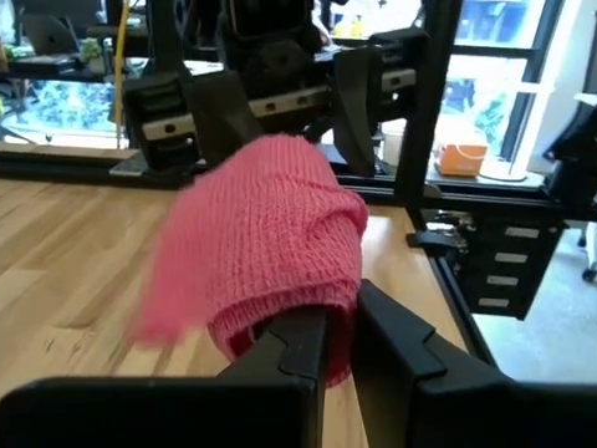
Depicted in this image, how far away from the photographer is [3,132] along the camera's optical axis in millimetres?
3031

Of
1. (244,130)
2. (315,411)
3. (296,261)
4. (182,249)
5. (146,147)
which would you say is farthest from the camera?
(146,147)

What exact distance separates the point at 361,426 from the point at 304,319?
9.23 inches

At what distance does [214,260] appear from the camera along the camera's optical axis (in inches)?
3.85

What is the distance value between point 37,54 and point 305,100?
2354 mm

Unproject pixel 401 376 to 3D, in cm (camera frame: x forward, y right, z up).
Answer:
(6.0, 1.5, -2.3)

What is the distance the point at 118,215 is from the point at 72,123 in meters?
3.22

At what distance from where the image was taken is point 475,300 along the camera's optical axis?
0.66m

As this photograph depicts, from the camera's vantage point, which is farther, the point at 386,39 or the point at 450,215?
the point at 450,215

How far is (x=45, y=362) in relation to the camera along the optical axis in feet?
0.99

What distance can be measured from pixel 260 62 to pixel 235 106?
36 millimetres

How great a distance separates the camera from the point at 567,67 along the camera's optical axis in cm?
275.8

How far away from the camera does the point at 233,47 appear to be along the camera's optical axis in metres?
0.23

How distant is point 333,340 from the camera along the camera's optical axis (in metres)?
0.09

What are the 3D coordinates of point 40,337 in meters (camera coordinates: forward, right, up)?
(0.327, -0.216, -0.095)

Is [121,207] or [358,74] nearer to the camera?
[358,74]

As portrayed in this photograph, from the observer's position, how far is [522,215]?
1.933 feet

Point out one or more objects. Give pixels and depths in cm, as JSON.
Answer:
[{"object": "roll", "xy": [265, 243], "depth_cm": 9.3}]
